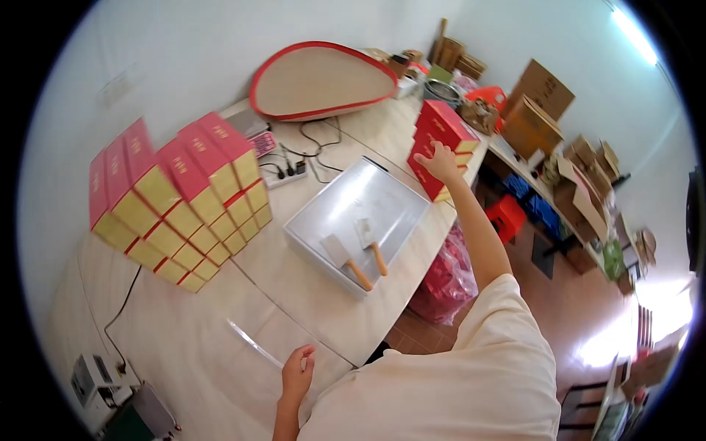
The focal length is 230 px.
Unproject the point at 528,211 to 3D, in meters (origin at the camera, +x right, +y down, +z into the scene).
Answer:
(1.918, -0.117, 2.076)

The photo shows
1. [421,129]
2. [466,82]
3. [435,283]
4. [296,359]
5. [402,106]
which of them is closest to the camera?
[296,359]

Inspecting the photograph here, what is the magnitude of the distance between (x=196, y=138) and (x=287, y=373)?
0.61 meters

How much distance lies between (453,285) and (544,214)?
2.08 meters

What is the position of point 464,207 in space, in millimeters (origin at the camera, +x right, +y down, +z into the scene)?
(191, -26, 386)

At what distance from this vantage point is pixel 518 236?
2001 millimetres

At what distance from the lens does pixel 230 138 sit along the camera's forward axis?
0.47 meters

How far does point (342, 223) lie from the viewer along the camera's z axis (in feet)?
2.22

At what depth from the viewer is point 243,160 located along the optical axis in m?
0.46

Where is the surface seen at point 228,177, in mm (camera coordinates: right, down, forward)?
(-310, -104, 458)

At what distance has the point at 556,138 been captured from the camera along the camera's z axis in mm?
1059

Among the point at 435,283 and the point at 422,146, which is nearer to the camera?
the point at 422,146

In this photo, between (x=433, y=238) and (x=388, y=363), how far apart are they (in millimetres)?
613

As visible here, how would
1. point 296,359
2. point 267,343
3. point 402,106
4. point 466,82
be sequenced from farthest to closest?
point 466,82 > point 402,106 > point 267,343 > point 296,359

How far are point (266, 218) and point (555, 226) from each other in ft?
9.70

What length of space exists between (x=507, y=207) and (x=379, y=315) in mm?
1461

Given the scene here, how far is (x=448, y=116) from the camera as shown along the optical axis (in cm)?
74.7

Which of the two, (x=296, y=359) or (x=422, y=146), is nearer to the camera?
(x=296, y=359)

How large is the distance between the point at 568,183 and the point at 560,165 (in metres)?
0.17

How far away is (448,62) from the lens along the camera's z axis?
2.61m

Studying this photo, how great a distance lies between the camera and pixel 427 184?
97.1 centimetres

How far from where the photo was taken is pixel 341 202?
0.72 metres

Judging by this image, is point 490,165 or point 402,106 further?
point 490,165
